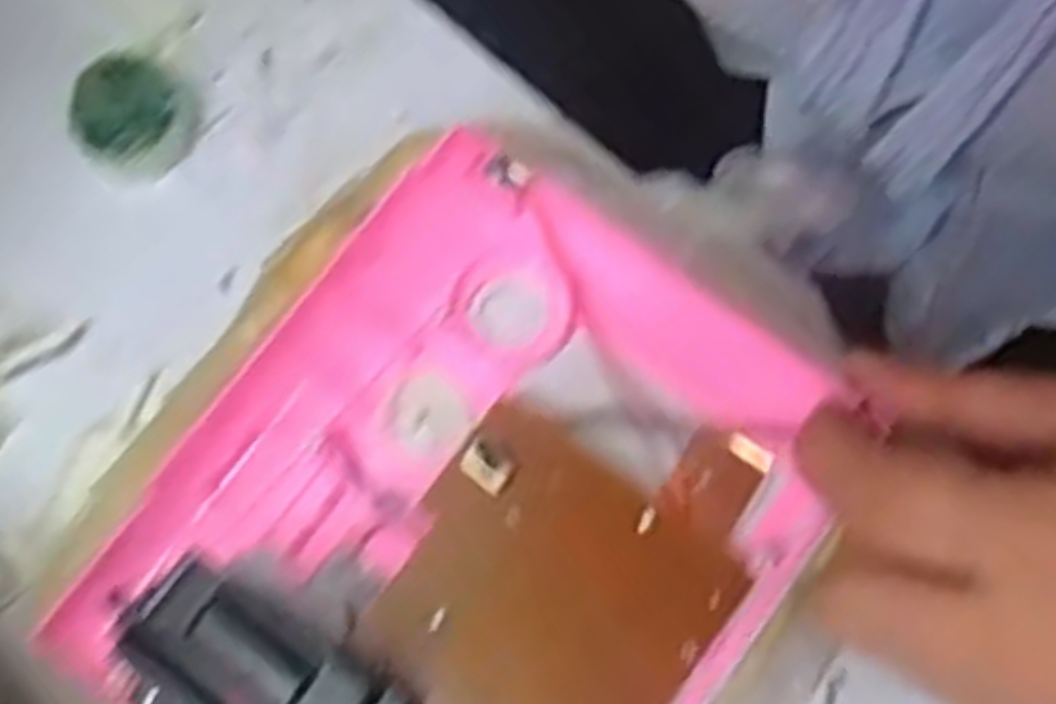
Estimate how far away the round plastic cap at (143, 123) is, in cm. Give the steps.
Opposite edges: (67, 116), (202, 117)
Physical size ≈ 3.9 cm
Size in the image = √((202 - 67)² + (117 - 116)²) = 135 px
Focal length ≈ 1260 px
Distance from the camera = focal length · physical size / size in the image = 1260 · 3.9 / 135 = 36.4 cm
